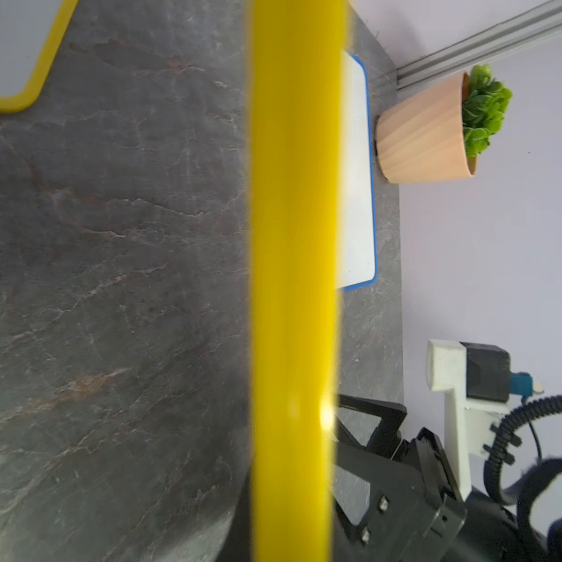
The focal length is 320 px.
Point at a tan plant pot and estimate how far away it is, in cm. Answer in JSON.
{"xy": [418, 133], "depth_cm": 43.9}
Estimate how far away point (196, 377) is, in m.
0.238
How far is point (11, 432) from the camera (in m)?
0.156
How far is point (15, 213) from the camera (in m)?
0.158
